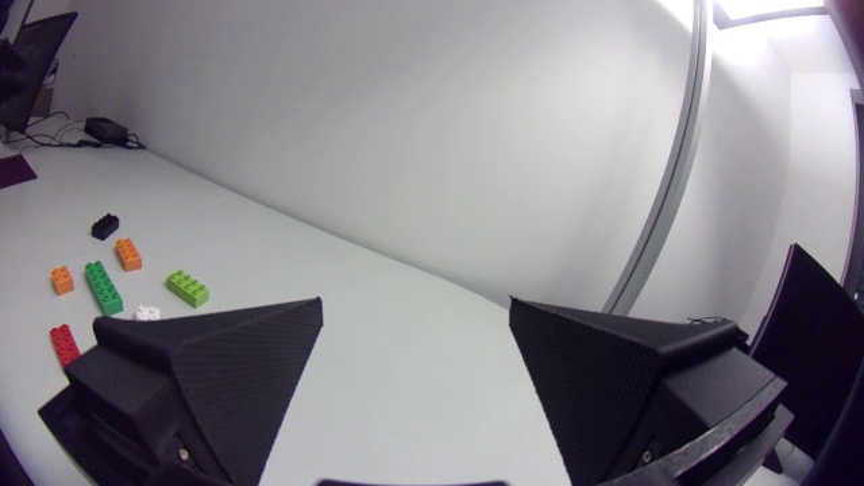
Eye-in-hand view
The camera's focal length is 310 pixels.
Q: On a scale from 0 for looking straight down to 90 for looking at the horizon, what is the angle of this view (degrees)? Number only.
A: 76
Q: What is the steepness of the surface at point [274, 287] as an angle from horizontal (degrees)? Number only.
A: 0
